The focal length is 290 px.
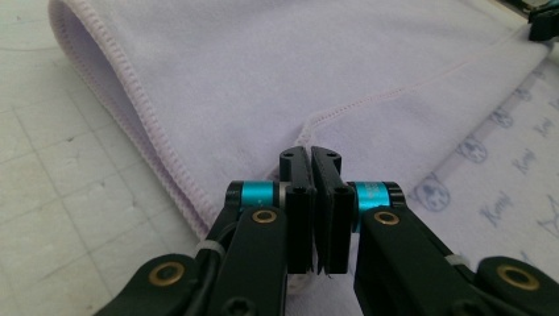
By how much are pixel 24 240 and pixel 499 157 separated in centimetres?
23.7

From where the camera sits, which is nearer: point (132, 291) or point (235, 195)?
point (132, 291)

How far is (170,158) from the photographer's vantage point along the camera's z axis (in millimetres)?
93

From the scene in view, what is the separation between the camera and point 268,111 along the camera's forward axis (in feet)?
0.455

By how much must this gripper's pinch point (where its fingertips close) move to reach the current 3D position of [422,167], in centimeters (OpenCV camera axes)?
(6.3, -0.2, 3.1)

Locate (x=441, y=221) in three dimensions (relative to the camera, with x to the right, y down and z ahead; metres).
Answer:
(0.077, 0.031, 0.137)

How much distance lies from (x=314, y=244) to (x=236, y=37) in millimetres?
132

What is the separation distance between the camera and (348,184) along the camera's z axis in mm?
84

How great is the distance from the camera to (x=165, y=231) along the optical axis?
10.3 centimetres

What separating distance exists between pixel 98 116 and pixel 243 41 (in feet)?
0.295

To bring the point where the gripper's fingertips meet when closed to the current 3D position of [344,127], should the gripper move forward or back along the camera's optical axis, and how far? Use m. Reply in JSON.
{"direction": "forward", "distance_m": 0.034}

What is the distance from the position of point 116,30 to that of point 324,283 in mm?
125

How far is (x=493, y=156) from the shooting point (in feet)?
0.583

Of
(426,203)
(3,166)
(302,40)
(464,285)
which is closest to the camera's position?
(464,285)

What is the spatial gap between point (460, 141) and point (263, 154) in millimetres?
128

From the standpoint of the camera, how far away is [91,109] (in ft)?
0.400

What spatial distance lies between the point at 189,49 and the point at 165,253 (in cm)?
10.1

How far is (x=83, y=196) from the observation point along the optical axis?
10.2cm

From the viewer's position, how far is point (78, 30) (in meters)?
0.111

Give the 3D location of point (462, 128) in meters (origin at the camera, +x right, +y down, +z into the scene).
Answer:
(0.113, -0.018, 0.177)

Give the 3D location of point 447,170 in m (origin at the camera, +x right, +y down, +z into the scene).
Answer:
(0.094, 0.007, 0.159)

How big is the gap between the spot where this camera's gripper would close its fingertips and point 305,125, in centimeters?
3.3

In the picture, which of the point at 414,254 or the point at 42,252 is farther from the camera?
the point at 42,252

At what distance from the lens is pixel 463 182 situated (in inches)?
6.18

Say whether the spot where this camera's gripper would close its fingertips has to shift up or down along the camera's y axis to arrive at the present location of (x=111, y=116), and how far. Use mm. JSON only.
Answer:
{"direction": "up", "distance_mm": 24}

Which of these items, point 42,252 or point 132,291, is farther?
point 42,252

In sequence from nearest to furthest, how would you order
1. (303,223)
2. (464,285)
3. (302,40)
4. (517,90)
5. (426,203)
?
(464,285)
(303,223)
(426,203)
(302,40)
(517,90)
